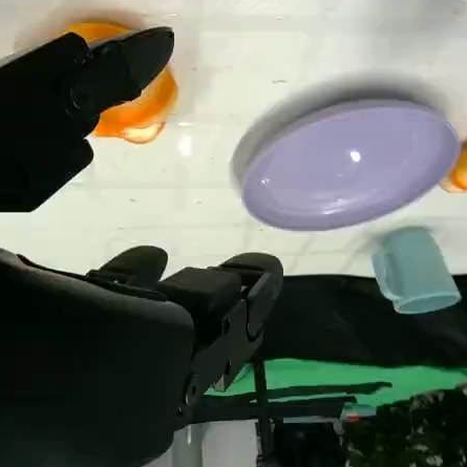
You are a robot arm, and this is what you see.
**which one closer to camera, the teal mug or the white table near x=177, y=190?**
The white table

**From this photo, how wide is the teal mug?**
Around 95 mm

**From where this photo was taken, how far away is the lilac plate?**
Around 406 mm

